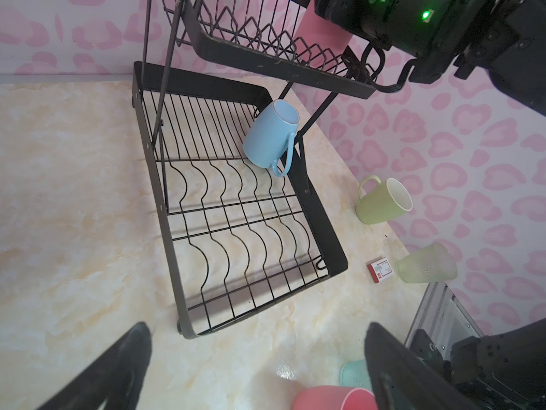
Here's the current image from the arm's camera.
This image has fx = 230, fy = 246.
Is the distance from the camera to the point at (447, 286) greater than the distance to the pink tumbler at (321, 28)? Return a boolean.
true
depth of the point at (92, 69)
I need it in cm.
40.1
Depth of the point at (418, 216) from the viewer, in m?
0.681
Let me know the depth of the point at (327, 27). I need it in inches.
12.0
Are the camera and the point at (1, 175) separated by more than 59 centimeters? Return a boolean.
false
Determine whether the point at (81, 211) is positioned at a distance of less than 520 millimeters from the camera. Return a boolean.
true
